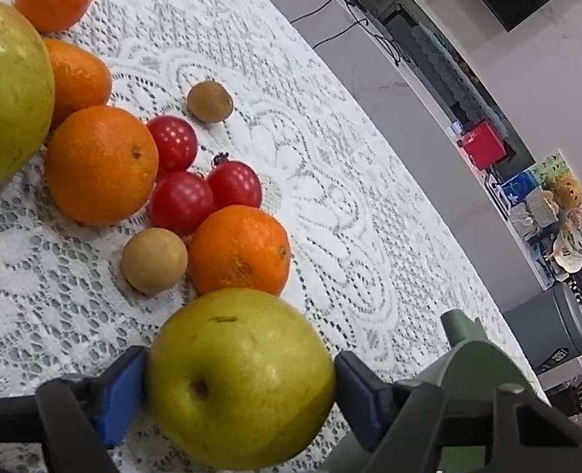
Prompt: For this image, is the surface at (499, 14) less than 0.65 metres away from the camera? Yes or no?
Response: no

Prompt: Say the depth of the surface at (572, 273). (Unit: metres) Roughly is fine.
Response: 1.7

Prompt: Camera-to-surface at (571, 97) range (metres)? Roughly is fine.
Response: 1.4

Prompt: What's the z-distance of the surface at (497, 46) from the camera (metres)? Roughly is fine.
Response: 1.5

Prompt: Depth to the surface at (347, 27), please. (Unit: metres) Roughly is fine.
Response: 1.5

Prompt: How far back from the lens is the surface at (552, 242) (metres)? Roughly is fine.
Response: 1.6

